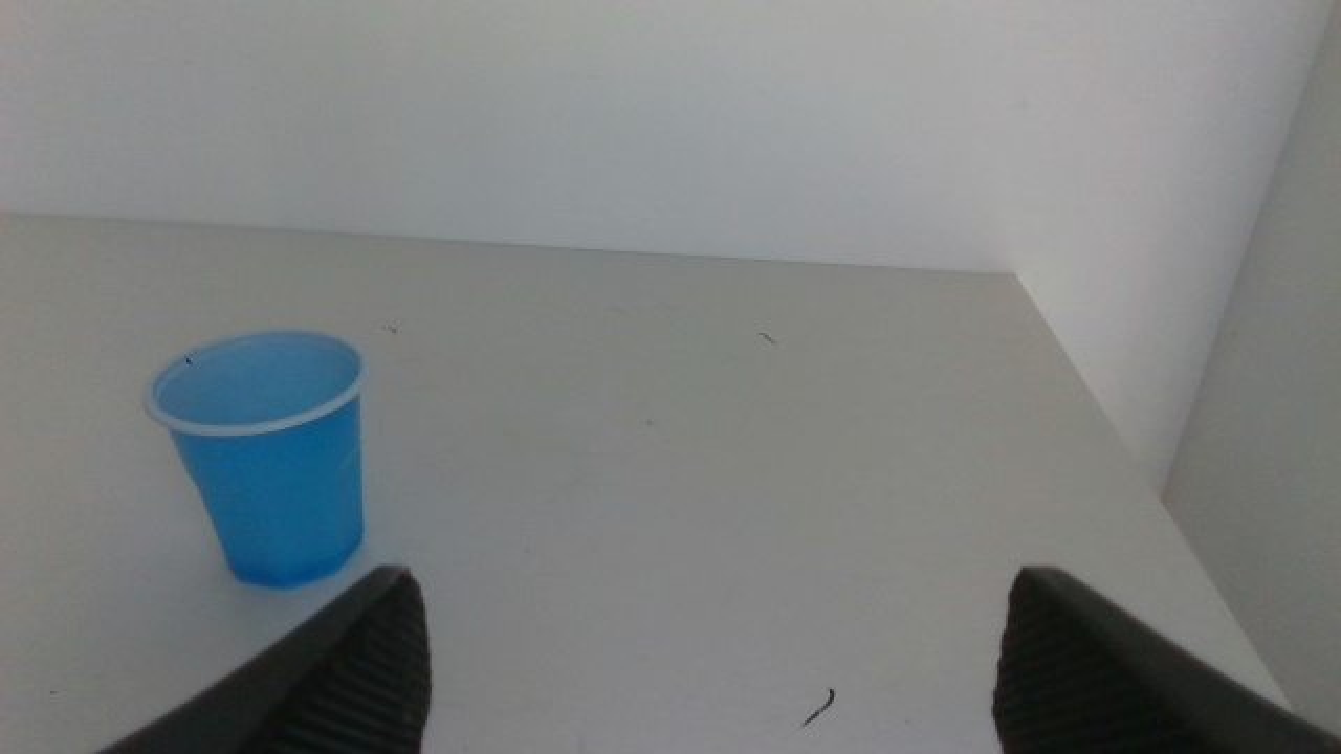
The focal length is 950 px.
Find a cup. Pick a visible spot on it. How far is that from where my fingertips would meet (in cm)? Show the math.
Where the fingertips would meet: pixel (723, 628), depth ~ 11.9 cm
Cup: pixel (254, 398), depth ~ 35.8 cm
Ahead = object depth - fingertip depth = 35.8 - 11.9 = 23.9 cm
Right of the fingertips ~ -16.3 cm
Down from the fingertips ~ -2.3 cm
Total distance = sqrt(ahead**2 + right**2 + down**2) = sqrt(23.9**2 + (-16.3)**2 + (-2.3)**2) = 29.0 cm
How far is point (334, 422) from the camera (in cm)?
32.9
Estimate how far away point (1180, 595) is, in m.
0.37
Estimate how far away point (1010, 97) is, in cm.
59.7
